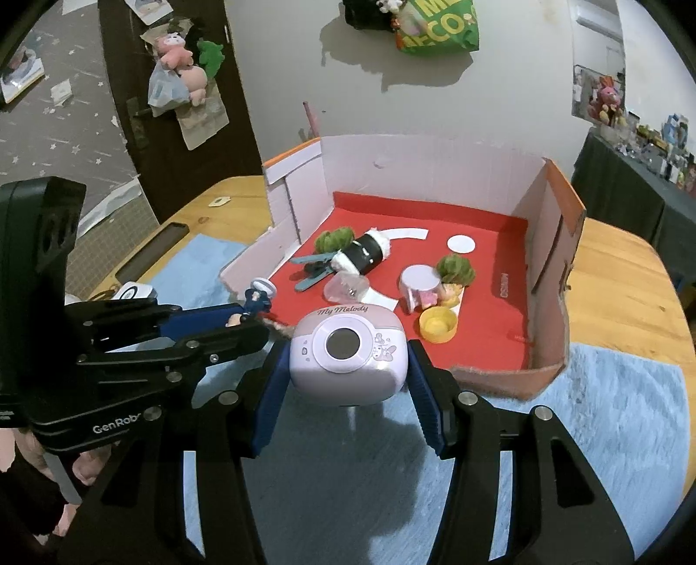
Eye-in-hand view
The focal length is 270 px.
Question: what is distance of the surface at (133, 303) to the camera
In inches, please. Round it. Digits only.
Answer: 5

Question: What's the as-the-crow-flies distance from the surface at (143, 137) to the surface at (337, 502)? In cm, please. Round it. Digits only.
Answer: 140

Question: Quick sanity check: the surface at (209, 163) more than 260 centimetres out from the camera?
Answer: no

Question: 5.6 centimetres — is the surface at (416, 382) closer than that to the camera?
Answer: no

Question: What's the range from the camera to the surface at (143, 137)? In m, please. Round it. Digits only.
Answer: 0.84

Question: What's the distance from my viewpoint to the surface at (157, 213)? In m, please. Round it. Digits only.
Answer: 1.03

